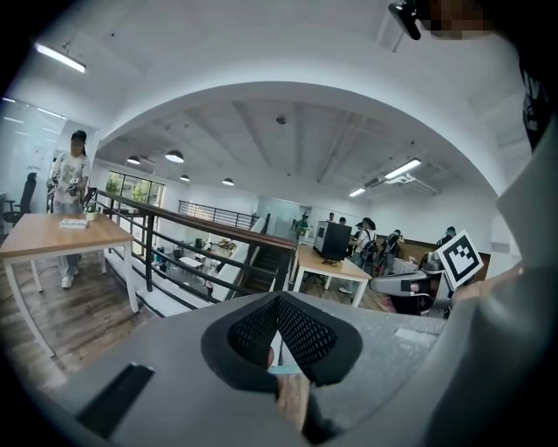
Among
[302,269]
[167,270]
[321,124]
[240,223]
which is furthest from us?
[240,223]

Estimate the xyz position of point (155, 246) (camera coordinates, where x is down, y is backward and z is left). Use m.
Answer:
(1.251, -6.005, 7.145)

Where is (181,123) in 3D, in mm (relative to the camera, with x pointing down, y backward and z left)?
(-3264, -3042, 3099)

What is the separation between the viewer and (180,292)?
112.1 centimetres

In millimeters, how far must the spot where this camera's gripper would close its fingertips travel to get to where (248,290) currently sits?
881

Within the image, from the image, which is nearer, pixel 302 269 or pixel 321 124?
pixel 302 269

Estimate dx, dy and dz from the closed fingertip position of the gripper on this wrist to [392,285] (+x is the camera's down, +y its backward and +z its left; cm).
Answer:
(4.4, -5.4, -17.7)

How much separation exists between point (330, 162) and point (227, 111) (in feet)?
11.611

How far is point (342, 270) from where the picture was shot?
1352 mm

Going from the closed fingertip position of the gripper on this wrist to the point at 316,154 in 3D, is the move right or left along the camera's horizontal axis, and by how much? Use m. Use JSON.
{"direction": "right", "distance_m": 1.280}

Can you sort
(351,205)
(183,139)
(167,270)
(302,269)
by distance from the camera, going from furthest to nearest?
1. (351,205)
2. (167,270)
3. (183,139)
4. (302,269)

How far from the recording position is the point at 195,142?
4.283 m

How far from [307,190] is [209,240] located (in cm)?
833.3

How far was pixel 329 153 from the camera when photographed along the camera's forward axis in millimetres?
3765

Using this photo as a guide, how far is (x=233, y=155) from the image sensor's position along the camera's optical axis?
5384 millimetres

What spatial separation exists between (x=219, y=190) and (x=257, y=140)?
413.7cm

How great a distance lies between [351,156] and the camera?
11.630 ft

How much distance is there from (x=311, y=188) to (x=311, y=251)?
5.101m

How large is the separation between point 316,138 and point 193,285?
6.712 metres

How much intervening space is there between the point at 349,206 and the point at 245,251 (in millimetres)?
5391

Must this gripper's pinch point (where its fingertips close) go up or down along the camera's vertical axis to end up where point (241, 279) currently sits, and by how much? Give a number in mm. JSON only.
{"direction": "down", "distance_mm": 1848}

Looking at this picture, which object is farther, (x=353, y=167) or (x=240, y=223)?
(x=240, y=223)

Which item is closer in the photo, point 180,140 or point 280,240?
point 280,240

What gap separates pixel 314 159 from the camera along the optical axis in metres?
4.460

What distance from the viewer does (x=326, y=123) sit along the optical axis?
257.2 cm

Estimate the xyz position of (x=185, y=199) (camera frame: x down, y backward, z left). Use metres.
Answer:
(-1.622, -7.263, 5.878)

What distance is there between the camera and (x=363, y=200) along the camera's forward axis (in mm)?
6095
